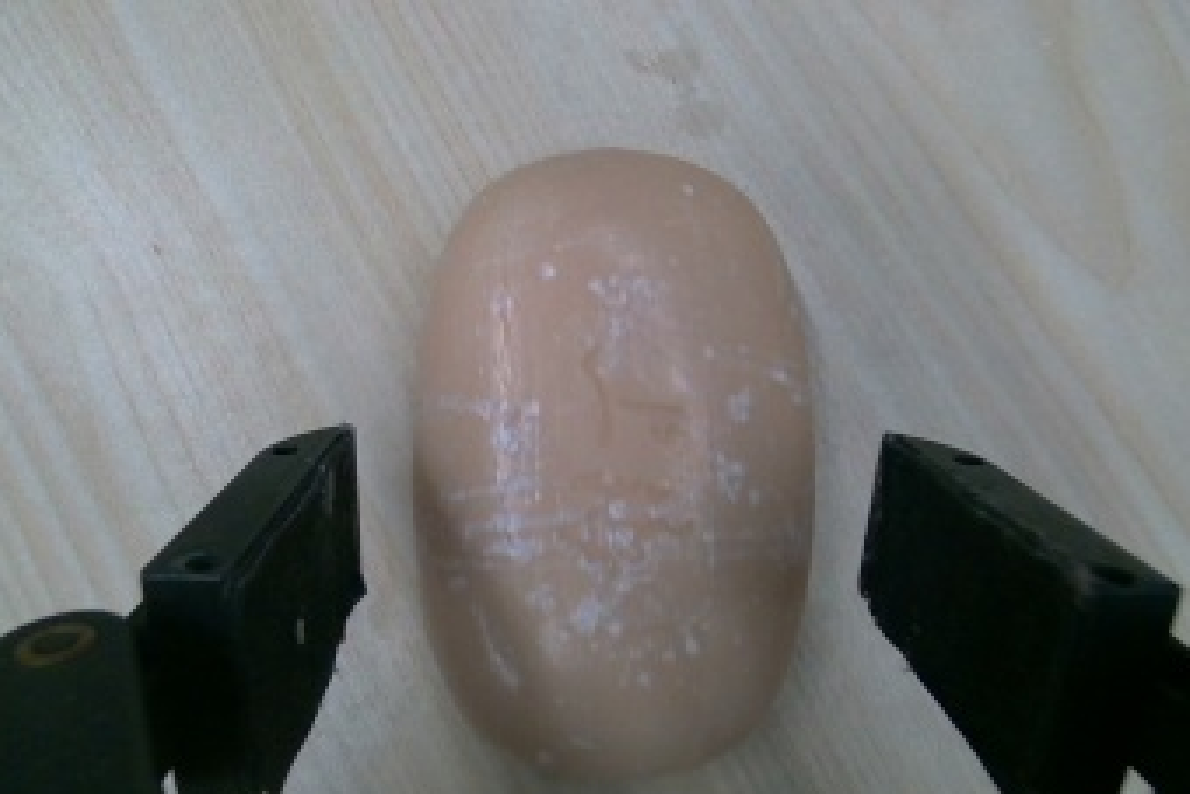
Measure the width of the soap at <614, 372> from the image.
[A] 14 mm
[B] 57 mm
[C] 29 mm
B
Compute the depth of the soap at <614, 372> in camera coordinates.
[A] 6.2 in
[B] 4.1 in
B
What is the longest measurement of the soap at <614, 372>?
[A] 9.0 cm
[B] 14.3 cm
A
